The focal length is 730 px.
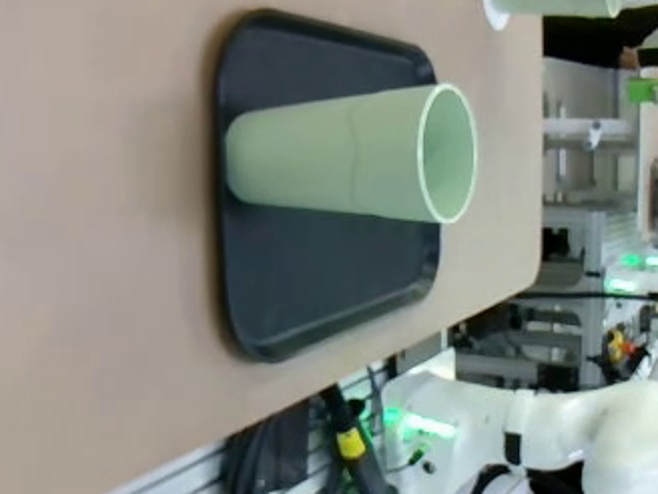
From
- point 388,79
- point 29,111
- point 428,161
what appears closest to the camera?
point 29,111

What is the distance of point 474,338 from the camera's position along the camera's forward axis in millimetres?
2560

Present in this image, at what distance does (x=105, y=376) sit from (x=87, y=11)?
21.7cm

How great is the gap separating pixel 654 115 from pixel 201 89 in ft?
6.816

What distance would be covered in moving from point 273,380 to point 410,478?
0.524m

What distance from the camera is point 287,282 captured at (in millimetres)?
581

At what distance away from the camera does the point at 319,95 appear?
1.988 ft

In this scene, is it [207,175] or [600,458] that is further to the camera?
[600,458]

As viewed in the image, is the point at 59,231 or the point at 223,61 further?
the point at 223,61

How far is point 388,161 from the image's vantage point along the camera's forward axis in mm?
424

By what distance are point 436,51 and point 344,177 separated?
0.392m

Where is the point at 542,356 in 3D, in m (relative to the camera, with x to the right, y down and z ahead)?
(0.795, 0.405, 2.631)

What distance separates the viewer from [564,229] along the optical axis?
2.513 meters

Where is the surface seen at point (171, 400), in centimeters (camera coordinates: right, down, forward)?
(-10.7, 10.0, 47.6)

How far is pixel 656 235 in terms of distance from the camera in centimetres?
223.4

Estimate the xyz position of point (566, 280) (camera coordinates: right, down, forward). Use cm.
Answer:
(81.5, 10.8, 242.8)

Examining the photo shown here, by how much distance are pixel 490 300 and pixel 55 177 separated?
0.682m

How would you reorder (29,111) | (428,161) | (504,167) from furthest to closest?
(504,167)
(428,161)
(29,111)

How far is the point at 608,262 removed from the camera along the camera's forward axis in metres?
2.371

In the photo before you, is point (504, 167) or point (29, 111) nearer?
point (29, 111)

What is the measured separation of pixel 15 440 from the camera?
0.372 meters

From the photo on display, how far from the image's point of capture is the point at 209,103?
0.498m

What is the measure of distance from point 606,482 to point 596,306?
4.838ft
